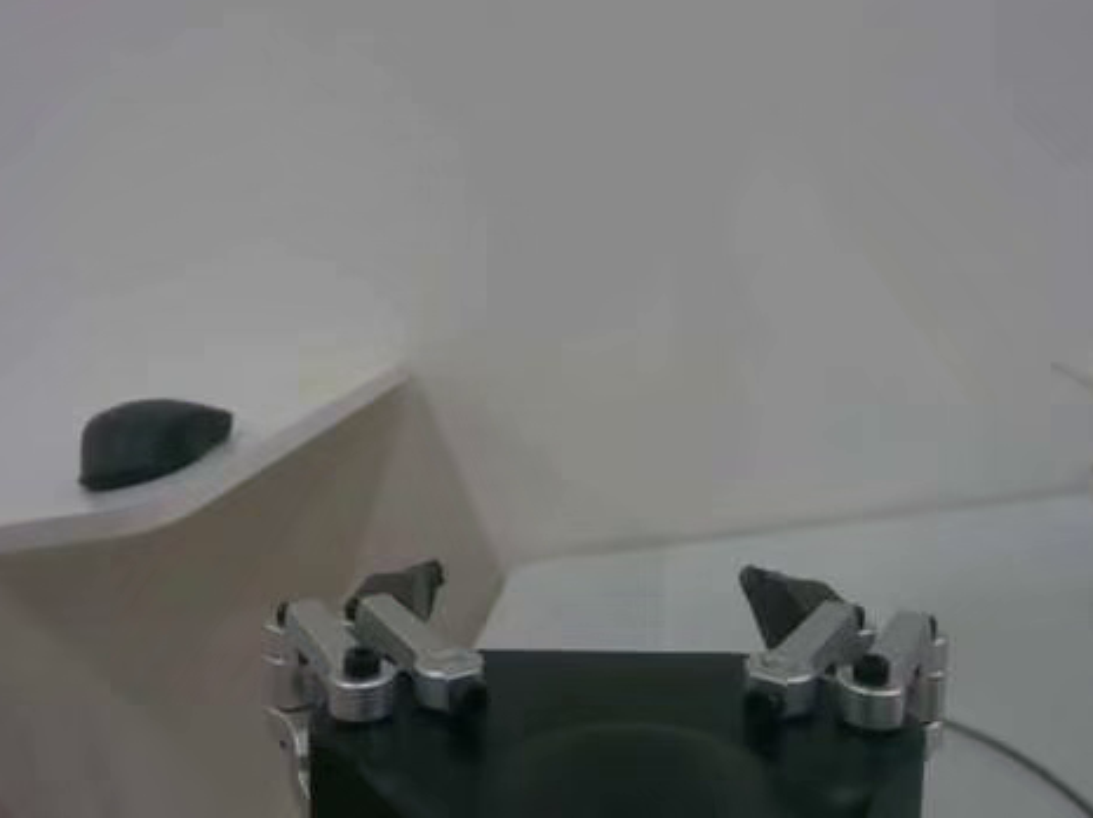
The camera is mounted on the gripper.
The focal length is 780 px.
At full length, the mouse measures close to 89 millimeters.
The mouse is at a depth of 433 millimeters.
